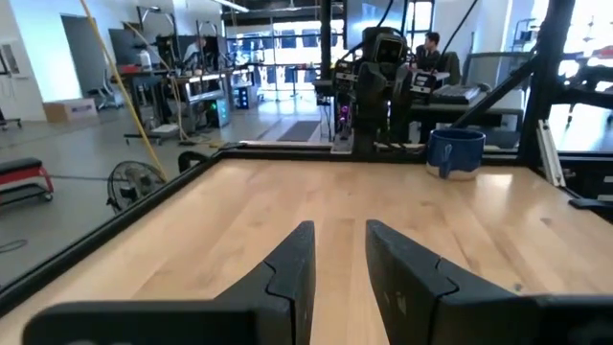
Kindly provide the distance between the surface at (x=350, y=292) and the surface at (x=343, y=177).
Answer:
0.345 m
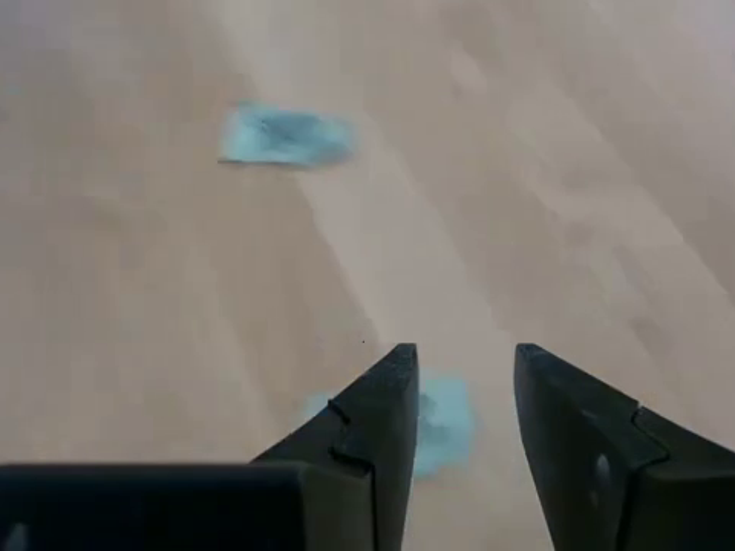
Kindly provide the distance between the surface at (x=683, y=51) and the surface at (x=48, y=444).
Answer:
0.339 m
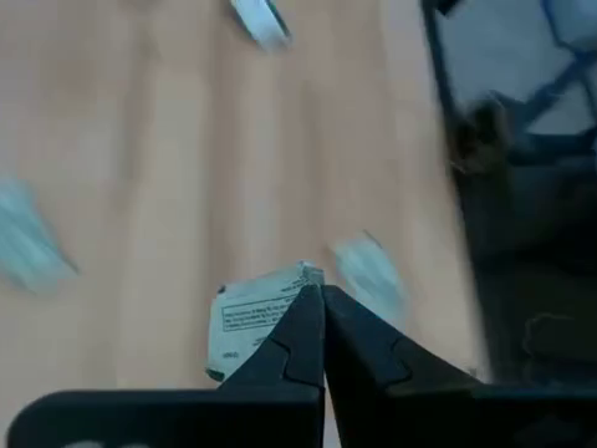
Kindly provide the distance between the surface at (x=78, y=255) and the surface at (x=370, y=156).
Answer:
0.195 m
